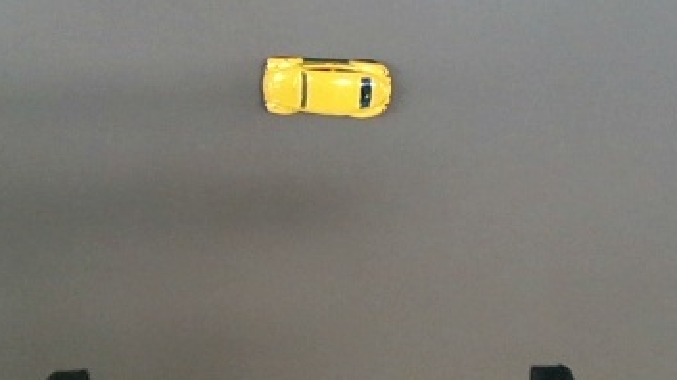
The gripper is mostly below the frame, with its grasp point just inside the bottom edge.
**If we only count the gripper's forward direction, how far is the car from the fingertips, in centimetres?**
43.4

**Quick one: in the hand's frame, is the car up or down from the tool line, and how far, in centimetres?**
up: 2.8

